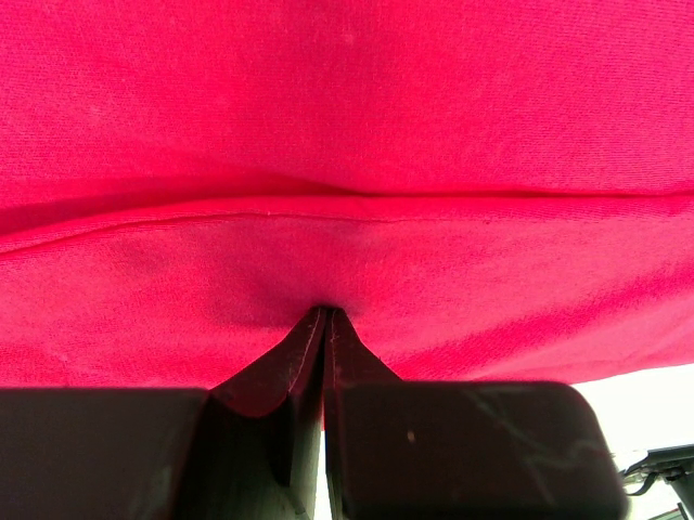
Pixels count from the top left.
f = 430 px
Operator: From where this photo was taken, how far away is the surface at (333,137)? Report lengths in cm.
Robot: 9.7 cm.
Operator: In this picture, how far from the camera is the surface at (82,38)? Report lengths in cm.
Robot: 7.5 cm.
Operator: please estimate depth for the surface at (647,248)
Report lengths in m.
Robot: 0.143 m.
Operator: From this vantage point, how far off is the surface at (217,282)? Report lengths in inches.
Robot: 4.9 in.
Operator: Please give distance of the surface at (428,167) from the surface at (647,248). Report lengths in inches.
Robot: 3.6 in.
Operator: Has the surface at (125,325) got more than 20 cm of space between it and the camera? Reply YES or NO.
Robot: NO.
